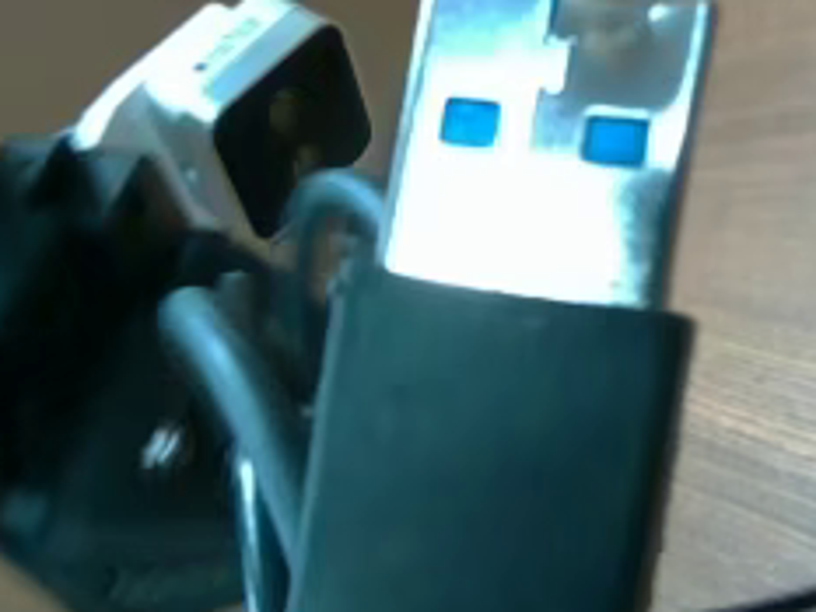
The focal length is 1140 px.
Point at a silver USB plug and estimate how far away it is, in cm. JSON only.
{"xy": [558, 71], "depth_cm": 8.6}
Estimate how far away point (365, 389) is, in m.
0.084
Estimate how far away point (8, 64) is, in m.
0.829
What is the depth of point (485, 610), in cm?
8.0
